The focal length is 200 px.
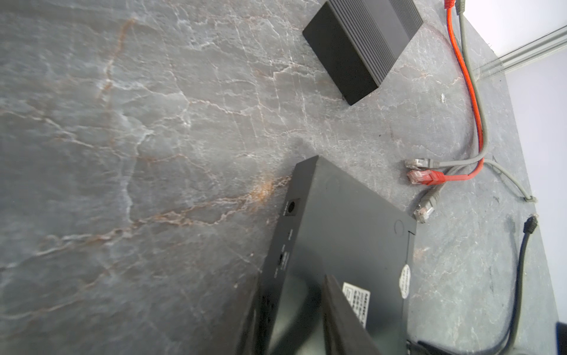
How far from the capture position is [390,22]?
0.575 ft

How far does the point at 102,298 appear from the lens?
0.252 ft

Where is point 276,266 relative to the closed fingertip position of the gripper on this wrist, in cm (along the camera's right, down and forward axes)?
(-0.4, -0.9, 0.4)

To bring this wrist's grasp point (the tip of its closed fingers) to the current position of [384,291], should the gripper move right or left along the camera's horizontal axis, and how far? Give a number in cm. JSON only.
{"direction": "right", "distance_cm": 5.8}

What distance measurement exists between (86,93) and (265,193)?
0.296 feet

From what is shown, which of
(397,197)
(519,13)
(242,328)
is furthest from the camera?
(519,13)

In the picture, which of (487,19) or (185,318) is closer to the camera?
(185,318)

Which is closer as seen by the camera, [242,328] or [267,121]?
[242,328]

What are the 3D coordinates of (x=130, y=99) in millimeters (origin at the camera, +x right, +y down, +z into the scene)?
(-72, -32, 91)

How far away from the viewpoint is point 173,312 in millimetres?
87

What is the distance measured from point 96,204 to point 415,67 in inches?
12.58

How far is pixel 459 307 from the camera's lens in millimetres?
212

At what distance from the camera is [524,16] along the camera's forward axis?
0.444 meters

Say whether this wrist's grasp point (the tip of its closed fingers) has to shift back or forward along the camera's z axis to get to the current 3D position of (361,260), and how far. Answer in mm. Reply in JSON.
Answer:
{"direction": "forward", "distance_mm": 18}

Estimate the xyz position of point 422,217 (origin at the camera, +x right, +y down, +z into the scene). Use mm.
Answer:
(128, 38, 189)

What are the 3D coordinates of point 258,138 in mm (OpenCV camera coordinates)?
(-17, -20, 122)

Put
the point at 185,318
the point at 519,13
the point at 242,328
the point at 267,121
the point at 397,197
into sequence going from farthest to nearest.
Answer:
1. the point at 519,13
2. the point at 397,197
3. the point at 267,121
4. the point at 185,318
5. the point at 242,328

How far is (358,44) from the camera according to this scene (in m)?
0.141

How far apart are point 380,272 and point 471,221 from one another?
0.765 ft

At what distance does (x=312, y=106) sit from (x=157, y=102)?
98 mm

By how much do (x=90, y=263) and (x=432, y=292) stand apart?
25.4 cm

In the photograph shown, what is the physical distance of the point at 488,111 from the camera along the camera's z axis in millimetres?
383

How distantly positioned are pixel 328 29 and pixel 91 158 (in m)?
0.153

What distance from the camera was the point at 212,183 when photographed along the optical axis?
104mm

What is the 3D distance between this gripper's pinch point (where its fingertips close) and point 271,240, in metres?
0.027

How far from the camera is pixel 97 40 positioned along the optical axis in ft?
0.291

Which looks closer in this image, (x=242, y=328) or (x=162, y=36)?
(x=242, y=328)
